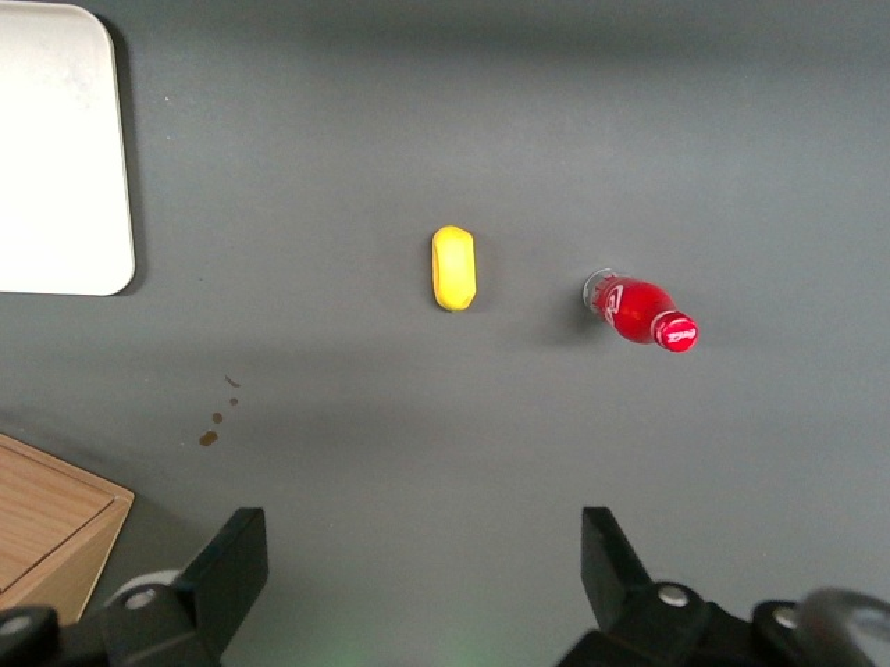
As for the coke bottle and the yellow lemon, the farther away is the yellow lemon.
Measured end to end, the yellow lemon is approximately 8.1 cm.
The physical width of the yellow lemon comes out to 4.2 cm.
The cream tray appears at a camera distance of 51.1 cm.
